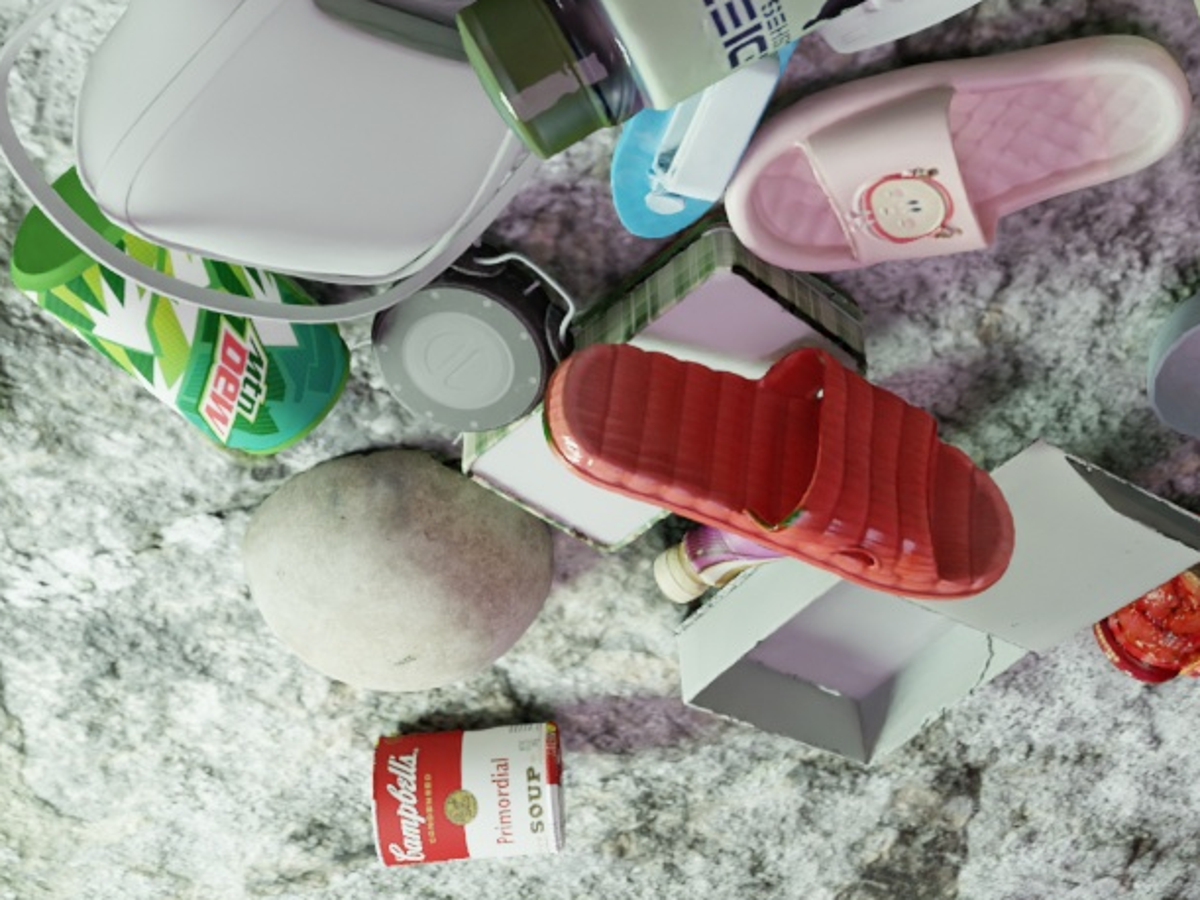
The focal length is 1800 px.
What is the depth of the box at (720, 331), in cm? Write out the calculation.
Opposite edges: (506, 499), (812, 275)
Physical span parallel to the image plane ~ 19.8 cm
Apparent span = sqrt((812 - 506)**2 + (499 - 275)**2) = 379 px
Depth = focal length * physical span / apparent span = 1800 * 19.8 / 379 = 94.0 cm
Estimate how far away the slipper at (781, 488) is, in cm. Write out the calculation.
Opposite edges: (560, 366), (1014, 536)
Physical span parallel to the image plane ~ 23.6 cm
Apparent span = sqrt((1014 - 560)**2 + (536 - 366)**2) = 485 px
Depth = focal length * physical span / apparent span = 1800 * 23.6 / 485 = 87.6 cm
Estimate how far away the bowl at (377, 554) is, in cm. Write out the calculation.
Opposite edges: (243, 568), (553, 568)
Physical span parallel to the image plane ~ 17.7 cm
Apparent span = 553 - 243 = 310 px
Depth = focal length * physical span / apparent span = 1800 * 17.7 / 310 = 102.8 cm
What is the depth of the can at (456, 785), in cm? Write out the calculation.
Opposite edges: (372, 793), (561, 793)
Physical span parallel to the image plane ~ 12.5 cm
Apparent span = 561 - 372 = 189 px
Depth = focal length * physical span / apparent span = 1800 * 12.5 / 189 = 119.0 cm
